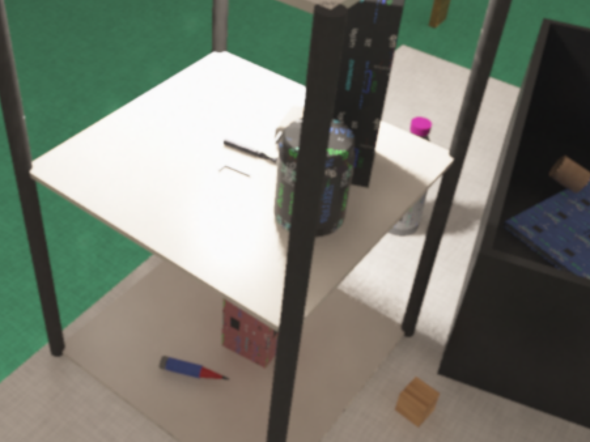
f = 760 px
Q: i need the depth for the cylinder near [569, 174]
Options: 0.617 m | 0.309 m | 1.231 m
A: 1.231 m
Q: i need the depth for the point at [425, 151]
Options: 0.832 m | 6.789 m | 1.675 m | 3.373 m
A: 0.832 m
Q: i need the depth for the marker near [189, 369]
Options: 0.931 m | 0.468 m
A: 0.931 m
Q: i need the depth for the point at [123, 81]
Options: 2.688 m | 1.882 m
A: 2.688 m
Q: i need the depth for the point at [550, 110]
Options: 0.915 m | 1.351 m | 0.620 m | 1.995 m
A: 1.351 m
